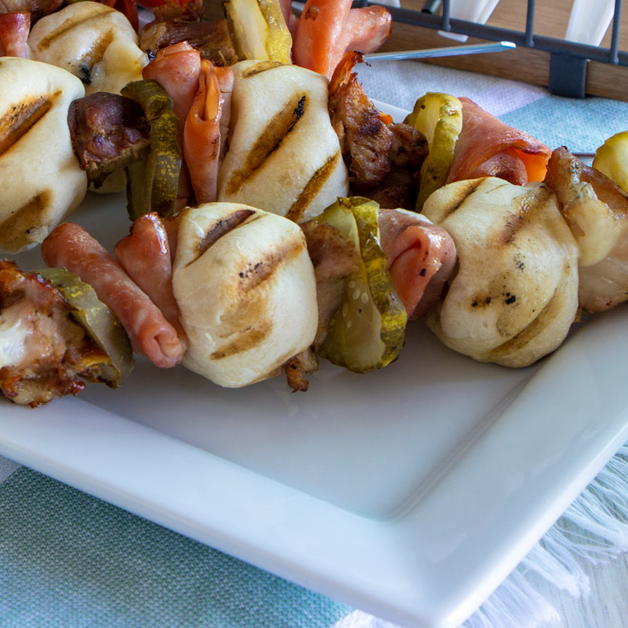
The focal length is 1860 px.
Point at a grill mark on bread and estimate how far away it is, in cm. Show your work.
Pixel: (267, 141)
Edge pixels: (228, 193), (304, 94)
Size in pixels = sqrt((304 - 228)^2 + (193 - 94)^2) = 125 px
Actual size: about 2.5 cm
Distance = focal length * actual size / size in pixels = 1860 * 2.5 / 125 = 37.2 cm
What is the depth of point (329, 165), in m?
0.373
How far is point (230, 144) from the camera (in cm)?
37.6
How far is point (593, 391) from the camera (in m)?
0.349
